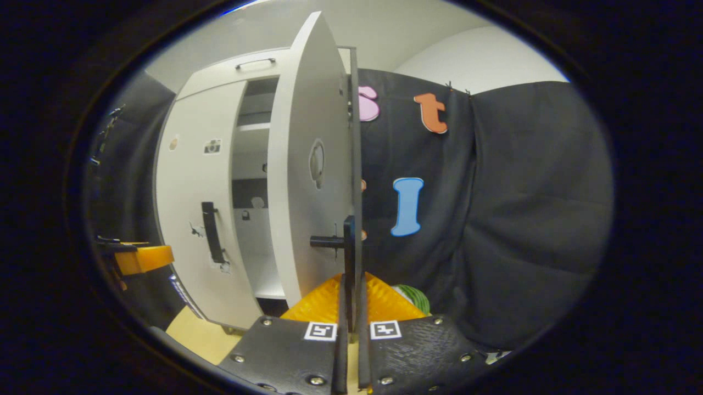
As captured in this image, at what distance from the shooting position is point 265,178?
0.54 m

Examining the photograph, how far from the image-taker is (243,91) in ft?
0.88

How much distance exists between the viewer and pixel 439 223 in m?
0.78

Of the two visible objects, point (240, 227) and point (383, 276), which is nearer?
point (240, 227)

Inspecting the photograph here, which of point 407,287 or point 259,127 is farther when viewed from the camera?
point 407,287

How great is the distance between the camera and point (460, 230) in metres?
0.80

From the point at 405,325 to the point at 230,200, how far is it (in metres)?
0.36

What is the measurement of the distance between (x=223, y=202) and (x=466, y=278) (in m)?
1.17

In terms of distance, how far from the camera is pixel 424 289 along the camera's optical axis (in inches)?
34.41

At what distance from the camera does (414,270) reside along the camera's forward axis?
2.725 ft

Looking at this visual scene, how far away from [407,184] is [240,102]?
70.7 cm

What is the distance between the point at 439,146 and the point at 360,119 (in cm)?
40.4

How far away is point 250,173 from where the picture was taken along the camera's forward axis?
0.53 metres

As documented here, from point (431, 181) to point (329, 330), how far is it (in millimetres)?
820

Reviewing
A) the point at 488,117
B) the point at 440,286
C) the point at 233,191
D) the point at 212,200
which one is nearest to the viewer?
the point at 212,200

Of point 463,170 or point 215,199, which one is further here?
point 463,170

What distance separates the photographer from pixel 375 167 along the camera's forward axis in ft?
2.33

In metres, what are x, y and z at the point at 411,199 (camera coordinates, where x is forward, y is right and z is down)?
(0.761, 0.267, -0.012)

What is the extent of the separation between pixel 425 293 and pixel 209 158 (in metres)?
1.23

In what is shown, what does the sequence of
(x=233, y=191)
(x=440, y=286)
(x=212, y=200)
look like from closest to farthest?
(x=212, y=200)
(x=233, y=191)
(x=440, y=286)

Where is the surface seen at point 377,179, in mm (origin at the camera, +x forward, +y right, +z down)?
(720, 105, -107)

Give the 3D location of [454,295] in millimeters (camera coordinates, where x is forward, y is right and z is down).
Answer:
(838, 659, 688)

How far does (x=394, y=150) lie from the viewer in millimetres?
718
